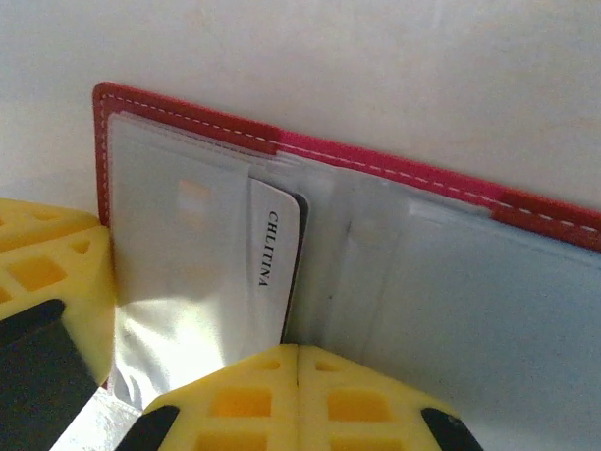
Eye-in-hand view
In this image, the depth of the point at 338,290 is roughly 3.4 in.
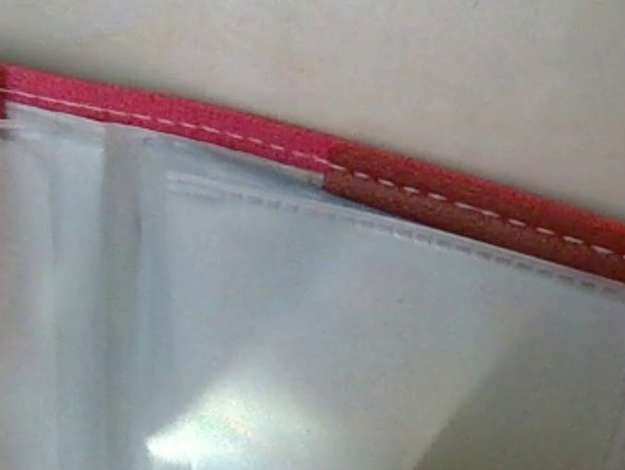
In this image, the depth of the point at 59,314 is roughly 4.2 in.
